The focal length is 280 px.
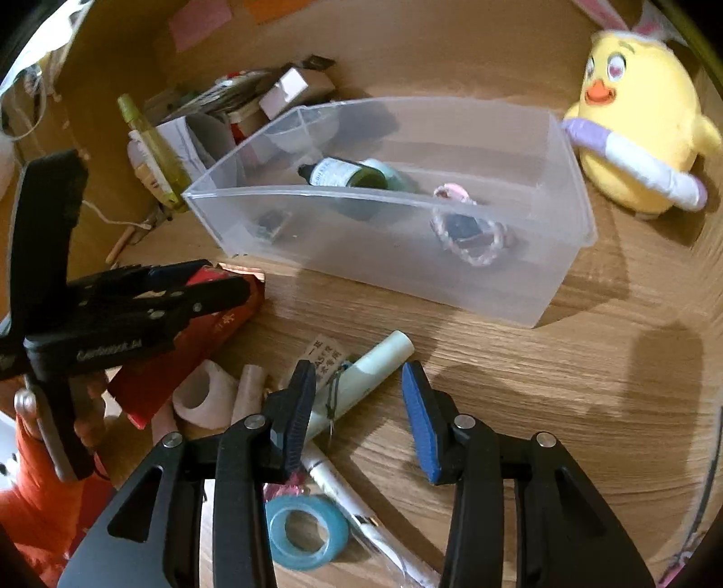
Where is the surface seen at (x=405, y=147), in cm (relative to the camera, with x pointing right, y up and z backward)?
(4.7, 14.6, -23.7)

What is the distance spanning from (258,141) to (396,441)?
26.2 cm

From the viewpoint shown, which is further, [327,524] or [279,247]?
[279,247]

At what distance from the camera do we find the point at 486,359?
5.19 inches

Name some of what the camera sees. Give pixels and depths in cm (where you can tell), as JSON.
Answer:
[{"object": "blue tape roll", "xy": [303, 534], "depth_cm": 9.9}, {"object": "clear plastic bin", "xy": [407, 271]}, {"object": "dark green spray bottle", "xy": [344, 174], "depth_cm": 18.6}, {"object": "pale green tube", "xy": [362, 375], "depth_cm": 12.6}, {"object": "beaded bracelet", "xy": [470, 235]}, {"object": "yellow chick plush", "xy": [633, 135]}]

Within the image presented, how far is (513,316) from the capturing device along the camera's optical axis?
0.135 metres

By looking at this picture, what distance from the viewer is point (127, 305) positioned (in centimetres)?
10.2

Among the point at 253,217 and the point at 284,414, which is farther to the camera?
the point at 253,217

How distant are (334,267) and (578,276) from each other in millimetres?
166

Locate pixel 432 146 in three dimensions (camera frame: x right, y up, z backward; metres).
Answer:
(0.070, 0.142, -0.224)

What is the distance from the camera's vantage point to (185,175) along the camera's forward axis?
32.3 cm

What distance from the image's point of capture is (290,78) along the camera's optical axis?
0.243m

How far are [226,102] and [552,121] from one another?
341 mm

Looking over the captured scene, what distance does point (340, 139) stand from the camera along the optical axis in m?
0.260

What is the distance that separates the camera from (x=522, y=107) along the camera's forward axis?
15.0 centimetres

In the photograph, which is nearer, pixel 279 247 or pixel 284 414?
pixel 284 414

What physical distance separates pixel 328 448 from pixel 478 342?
95 millimetres

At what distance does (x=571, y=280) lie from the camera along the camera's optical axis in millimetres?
141
